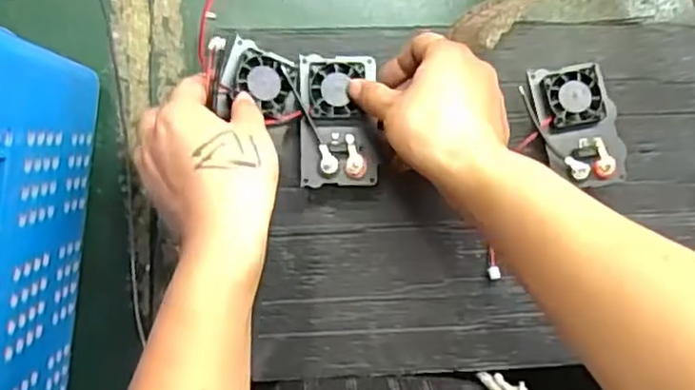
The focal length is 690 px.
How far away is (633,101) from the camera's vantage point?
0.522 m

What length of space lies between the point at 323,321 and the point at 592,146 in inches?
9.26

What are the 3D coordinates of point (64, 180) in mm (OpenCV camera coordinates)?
(-179, -9, 433)

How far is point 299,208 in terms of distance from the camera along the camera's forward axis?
50.9 cm

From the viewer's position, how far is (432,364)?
523 millimetres

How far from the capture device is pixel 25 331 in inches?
15.65

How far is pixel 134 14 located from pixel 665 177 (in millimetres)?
414

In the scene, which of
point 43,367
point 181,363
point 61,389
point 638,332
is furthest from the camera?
point 61,389

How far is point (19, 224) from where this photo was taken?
0.369m

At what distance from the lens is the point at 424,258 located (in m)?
0.518

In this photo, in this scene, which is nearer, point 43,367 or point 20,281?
point 20,281

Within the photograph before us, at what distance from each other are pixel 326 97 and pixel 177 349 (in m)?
0.216

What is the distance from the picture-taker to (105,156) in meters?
0.502

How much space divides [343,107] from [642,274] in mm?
247

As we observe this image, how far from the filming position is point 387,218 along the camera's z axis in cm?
51.5

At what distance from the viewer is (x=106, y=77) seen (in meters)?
0.499

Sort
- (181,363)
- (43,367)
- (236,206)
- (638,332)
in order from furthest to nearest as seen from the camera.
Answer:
(43,367) > (236,206) > (181,363) > (638,332)

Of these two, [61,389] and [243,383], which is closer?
[243,383]

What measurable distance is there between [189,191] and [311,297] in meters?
0.164

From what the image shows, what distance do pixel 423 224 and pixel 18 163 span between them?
282 mm

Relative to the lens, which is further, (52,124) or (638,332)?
(52,124)

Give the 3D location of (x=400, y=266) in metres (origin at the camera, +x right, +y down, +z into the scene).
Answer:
(0.040, 0.054, 0.517)

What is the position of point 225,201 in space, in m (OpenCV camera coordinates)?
(-0.067, 0.003, 0.376)
